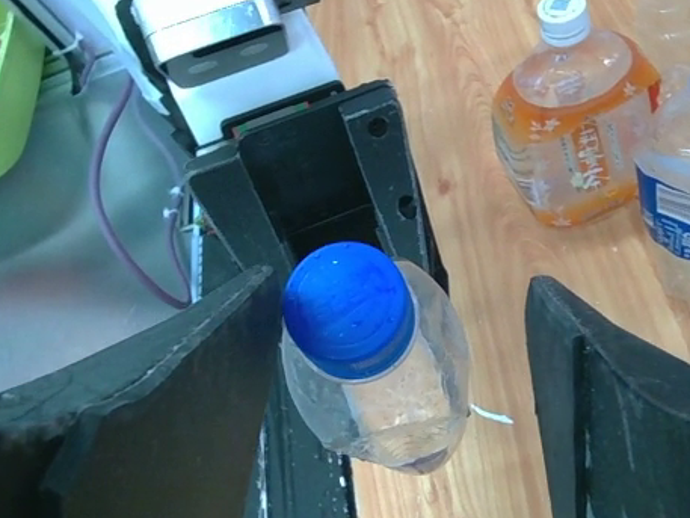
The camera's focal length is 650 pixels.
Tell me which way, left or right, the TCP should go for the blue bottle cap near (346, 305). Left.
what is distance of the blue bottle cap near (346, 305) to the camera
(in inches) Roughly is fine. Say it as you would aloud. Six inches.
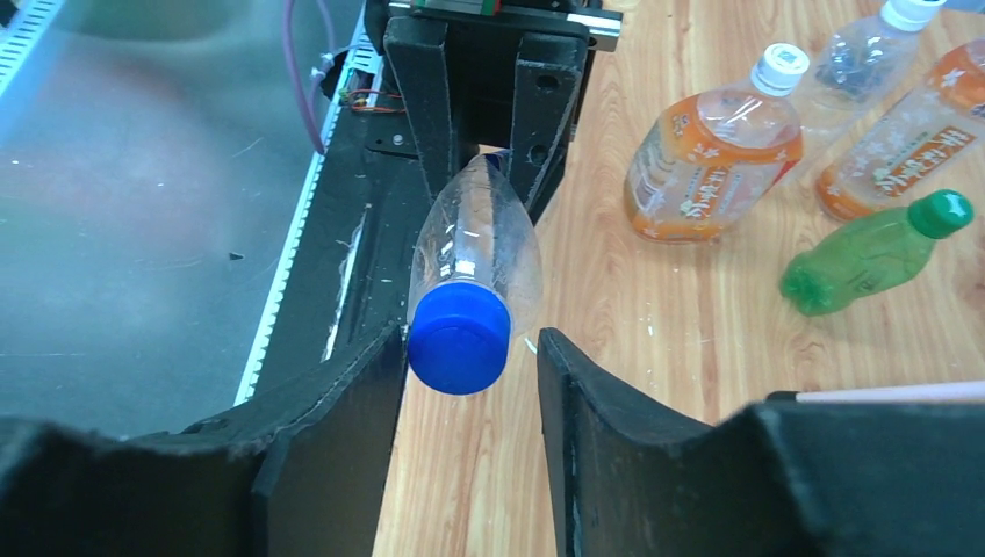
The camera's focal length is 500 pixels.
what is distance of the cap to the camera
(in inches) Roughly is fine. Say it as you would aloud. Six inches.
